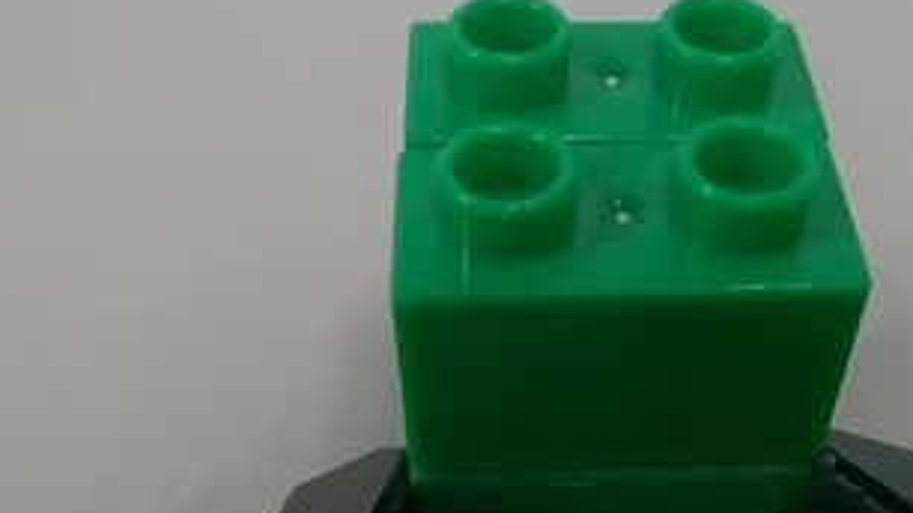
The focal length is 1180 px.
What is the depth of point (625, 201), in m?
0.087
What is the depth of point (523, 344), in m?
0.083
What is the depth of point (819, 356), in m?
0.084
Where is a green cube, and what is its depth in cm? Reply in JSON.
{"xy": [619, 311], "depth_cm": 8.0}
